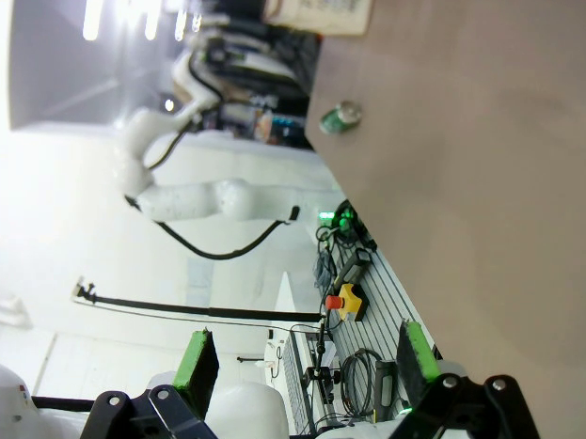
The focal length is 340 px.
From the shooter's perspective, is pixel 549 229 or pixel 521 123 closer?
pixel 549 229

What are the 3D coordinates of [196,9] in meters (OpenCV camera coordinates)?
(-0.568, -1.228, 1.693)

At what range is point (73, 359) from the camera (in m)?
2.102

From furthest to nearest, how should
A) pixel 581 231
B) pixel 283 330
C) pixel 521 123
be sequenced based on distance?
pixel 283 330
pixel 521 123
pixel 581 231

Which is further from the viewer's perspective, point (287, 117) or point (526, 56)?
point (287, 117)

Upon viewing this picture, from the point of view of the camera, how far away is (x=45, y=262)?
6.300 ft

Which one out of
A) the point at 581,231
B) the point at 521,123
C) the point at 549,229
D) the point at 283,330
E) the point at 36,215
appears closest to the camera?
the point at 581,231

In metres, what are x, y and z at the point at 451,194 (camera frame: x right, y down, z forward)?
(0.190, -0.031, 0.379)

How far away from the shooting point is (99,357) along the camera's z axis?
7.213 ft

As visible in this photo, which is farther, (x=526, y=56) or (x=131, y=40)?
(x=131, y=40)

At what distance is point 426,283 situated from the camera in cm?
40.9

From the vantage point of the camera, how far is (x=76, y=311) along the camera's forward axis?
2158 mm

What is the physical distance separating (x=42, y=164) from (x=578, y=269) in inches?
88.22

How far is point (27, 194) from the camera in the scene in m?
1.675

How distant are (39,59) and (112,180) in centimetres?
98.9

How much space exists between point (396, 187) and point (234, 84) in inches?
61.09

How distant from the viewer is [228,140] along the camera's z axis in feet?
6.422

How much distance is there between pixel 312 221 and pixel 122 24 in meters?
1.759

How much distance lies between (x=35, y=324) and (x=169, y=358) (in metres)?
1.203

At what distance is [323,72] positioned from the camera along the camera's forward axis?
1.031 metres

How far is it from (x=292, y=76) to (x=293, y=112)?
0.216 meters

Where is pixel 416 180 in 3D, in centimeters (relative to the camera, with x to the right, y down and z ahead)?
(17.3, -5.5, 46.0)

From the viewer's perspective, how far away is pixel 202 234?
2.036m
